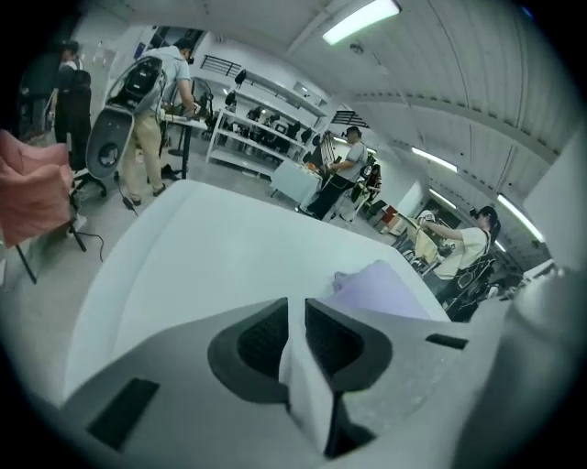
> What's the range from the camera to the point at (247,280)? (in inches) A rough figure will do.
The point at (247,280) sits about 5 in away.
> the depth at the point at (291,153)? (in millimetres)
It's 3435 mm away.
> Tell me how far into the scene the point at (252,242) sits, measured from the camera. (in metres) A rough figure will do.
The depth is 0.18 m.
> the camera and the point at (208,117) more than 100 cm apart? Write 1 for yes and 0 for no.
1
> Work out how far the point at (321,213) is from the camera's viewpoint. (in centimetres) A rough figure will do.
Somewhere near 247 cm.
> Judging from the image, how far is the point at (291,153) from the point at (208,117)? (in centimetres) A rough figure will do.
I get 253 cm.
